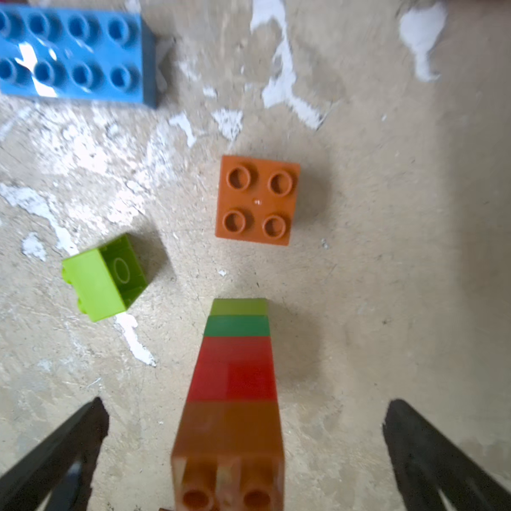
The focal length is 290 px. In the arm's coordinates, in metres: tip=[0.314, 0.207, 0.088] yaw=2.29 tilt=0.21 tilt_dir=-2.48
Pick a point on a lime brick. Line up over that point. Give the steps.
Lime brick: pixel (225, 305)
Going straight down, the gripper lands at: (244, 418)
Error right in the image ≈ -0.010 m
Error up in the image ≈ 0.007 m
Image right, in the arm's axes = (cos(yaw), sin(yaw)) = (cos(2.29), sin(2.29)) = (-0.659, 0.752)
Image up, in the arm's axes = (-sin(yaw), cos(yaw)) = (-0.752, -0.659)
Move = error right × image right + error up × image up = -0.010 × (-0.659, 0.752) + 0.007 × (-0.752, -0.659) = (0.001, -0.012) m
New position = tip + move = (0.314, 0.207) + (0.001, -0.012) = (0.315, 0.195) m
Distance to move = √(0.001² + (-0.012)²) = 0.012 m
Lined up already (within 0.02 m)? 0.012 < 0.02, so yes
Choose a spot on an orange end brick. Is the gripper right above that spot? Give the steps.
Orange end brick: pixel (257, 183)
Going straight down, the gripper lands at: (244, 418)
Error right in the image ≈ 0.005 m
Error up in the image ≈ 0.070 m
Image right, in the arm's axes = (cos(yaw), sin(yaw)) = (cos(2.29), sin(2.29)) = (-0.659, 0.752)
Image up, in the arm's axes = (-sin(yaw), cos(yaw)) = (-0.752, -0.659)
Move = error right × image right + error up × image up = 0.005 × (-0.659, 0.752) + 0.070 × (-0.752, -0.659) = (-0.056, -0.042) m
New position = tip + move = (0.314, 0.207) + (-0.056, -0.042) = (0.258, 0.165) m
Distance to move = √((-0.056)² + (-0.042)²) = 0.070 m
Lined up (within 0.02 m)? 0.070 ≥ 0.02, so no
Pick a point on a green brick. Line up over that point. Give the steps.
Green brick: pixel (104, 272)
Going straight down, the gripper lands at: (244, 418)
Error right in the image ≈ -0.065 m
Error up in the image ≈ 0.032 m
Image right, in the arm's axes = (cos(yaw), sin(yaw)) = (cos(2.29), sin(2.29)) = (-0.659, 0.752)
Image up, in the arm's axes = (-sin(yaw), cos(yaw)) = (-0.752, -0.659)
Move = error right × image right + error up × image up = -0.065 × (-0.659, 0.752) + 0.032 × (-0.752, -0.659) = (0.019, -0.070) m
New position = tip + move = (0.314, 0.207) + (0.019, -0.070) = (0.333, 0.137) m
Distance to move = √(0.019² + (-0.070)²) = 0.073 m
Lined up already (within 0.02 m)? 0.073 ≥ 0.02, so no
